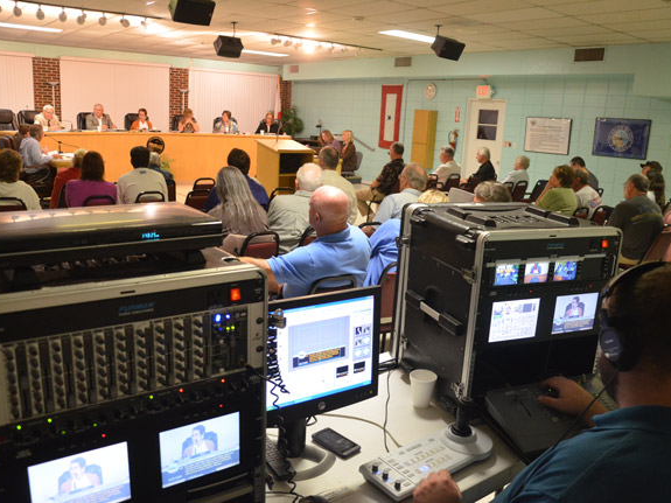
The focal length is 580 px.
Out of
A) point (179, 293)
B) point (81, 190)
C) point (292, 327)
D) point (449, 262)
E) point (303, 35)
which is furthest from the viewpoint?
point (303, 35)

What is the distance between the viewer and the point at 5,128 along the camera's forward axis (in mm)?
10818

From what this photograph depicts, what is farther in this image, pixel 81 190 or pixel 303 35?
pixel 303 35

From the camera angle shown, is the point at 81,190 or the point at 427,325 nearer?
the point at 427,325

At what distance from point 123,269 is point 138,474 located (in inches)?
17.4

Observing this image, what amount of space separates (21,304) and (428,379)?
133cm

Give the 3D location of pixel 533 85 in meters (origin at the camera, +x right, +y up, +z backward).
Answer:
(3.38, 2.83, -9.88)

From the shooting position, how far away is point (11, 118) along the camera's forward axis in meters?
10.8

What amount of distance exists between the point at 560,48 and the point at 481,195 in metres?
6.55

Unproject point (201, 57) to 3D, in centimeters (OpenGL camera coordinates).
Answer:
(-334, 483, -1436)

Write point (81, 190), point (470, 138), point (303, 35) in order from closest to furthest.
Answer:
point (81, 190), point (303, 35), point (470, 138)

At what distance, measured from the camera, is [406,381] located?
2204 millimetres

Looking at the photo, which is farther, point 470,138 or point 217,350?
point 470,138

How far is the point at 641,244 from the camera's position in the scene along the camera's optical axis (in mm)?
5350

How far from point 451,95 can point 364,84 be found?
2701 millimetres

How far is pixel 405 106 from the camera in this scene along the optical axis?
1240 cm

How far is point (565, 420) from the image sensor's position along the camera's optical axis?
1.82 m

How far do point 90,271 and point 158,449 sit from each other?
413mm

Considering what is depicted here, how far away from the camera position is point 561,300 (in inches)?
78.2

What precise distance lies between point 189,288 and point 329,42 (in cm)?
970

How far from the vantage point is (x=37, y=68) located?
1265 centimetres

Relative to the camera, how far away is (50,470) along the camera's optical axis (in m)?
1.12

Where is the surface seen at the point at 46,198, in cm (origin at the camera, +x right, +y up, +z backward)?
(-369, 67, -732)
